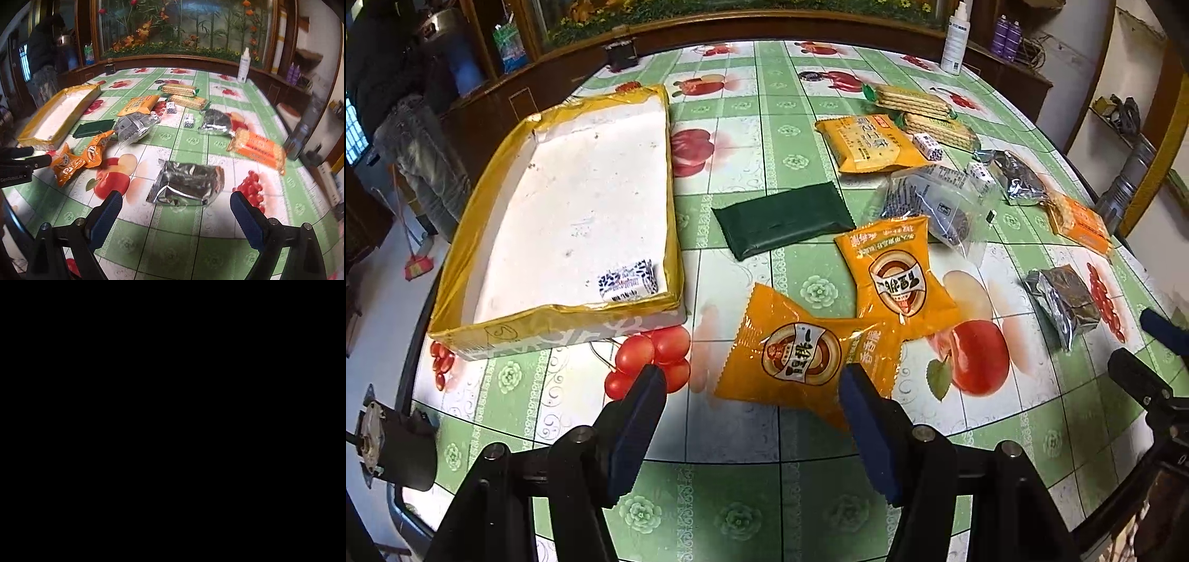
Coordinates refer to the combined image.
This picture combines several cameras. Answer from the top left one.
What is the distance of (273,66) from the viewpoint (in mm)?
1067

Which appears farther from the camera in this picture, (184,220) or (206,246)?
(184,220)

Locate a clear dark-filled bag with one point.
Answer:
(135,127)

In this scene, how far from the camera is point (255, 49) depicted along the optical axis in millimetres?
1039

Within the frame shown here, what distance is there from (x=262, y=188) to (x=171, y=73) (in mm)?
585

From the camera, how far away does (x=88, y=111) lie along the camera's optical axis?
354 mm

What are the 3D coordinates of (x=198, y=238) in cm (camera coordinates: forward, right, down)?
(13.3, 3.1, 11.3)

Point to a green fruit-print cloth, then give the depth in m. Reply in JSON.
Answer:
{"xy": [172, 242], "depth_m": 0.130}

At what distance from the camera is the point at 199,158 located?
0.227m

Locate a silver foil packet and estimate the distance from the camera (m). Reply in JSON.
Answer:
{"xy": [190, 182], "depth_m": 0.166}

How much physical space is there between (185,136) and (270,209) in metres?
0.199

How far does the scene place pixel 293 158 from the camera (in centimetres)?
21.3

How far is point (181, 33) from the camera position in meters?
1.100

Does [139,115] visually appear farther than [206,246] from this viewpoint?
Yes

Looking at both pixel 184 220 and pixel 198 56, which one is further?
pixel 198 56

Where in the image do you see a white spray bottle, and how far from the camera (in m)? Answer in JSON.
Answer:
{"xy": [244, 65], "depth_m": 0.506}

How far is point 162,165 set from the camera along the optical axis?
0.216 m

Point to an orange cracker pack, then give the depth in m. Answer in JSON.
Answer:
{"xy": [256, 148], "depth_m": 0.216}

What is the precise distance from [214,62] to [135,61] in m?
0.787

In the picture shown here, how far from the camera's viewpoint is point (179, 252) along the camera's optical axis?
120mm

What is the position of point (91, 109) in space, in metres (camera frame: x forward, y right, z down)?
(0.361, -0.234, -0.092)

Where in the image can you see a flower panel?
(183, 24)

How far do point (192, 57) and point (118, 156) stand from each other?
1.273 m
